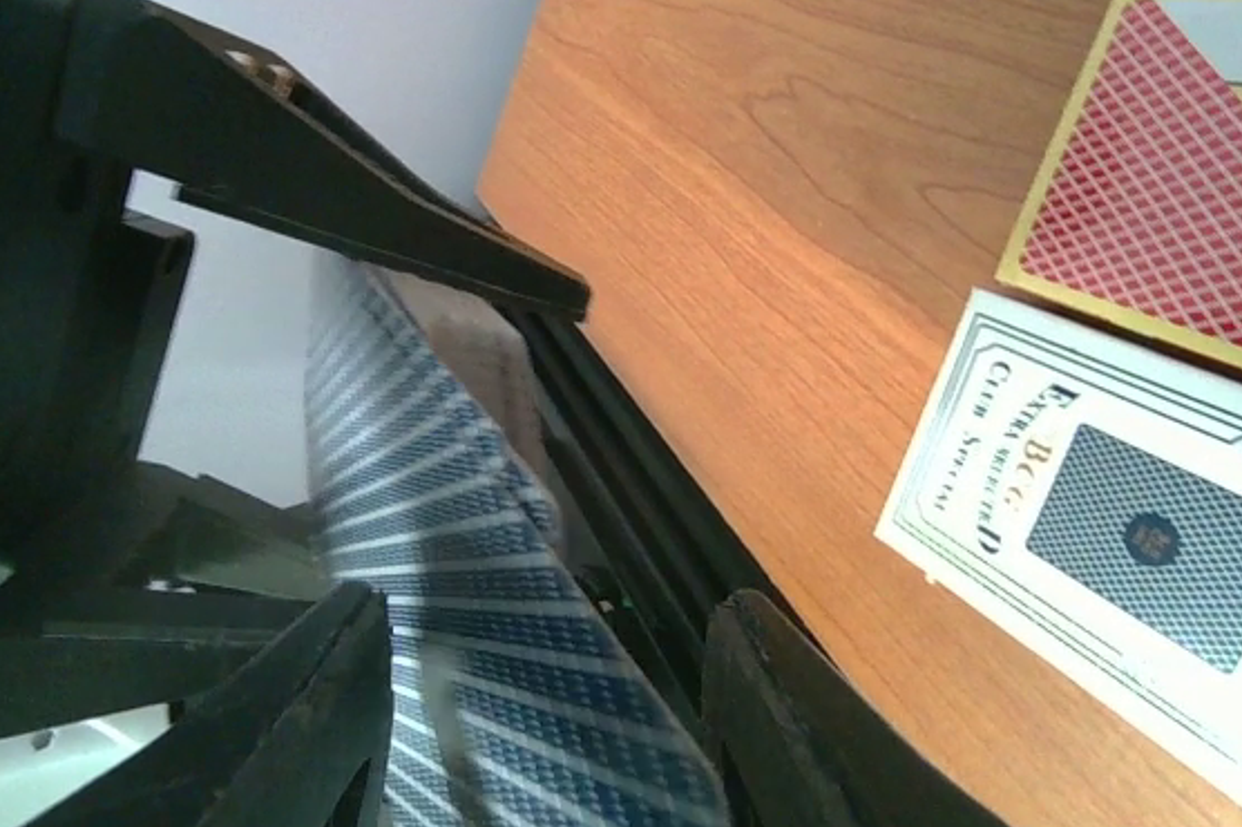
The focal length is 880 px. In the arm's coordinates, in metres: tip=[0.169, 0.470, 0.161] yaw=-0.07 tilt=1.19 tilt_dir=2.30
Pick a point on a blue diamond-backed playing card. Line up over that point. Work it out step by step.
Blue diamond-backed playing card: pixel (1077, 486)
Going straight down, the gripper lands at: (1186, 611)
Offset right in the picture ~ -0.016 m
Offset up in the picture ~ 0.023 m
Picture right, in the arm's axes = (cos(yaw), sin(yaw)) = (cos(-0.07), sin(-0.07)) = (0.998, -0.070)
Picture up, in the arm's axes = (-sin(yaw), cos(yaw)) = (0.070, 0.998)
Move = offset right * picture right + offset up * picture up = -0.016 * (0.998, -0.070) + 0.023 * (0.070, 0.998) = (-0.014, 0.024) m
Goal = tip + move = (0.169, 0.470) + (-0.014, 0.024) = (0.155, 0.494) m
Length of the move = sqrt((-0.014)**2 + 0.024**2) = 0.028 m
Already lined up (within 0.02 m)? 0.028 >= 0.02, so no
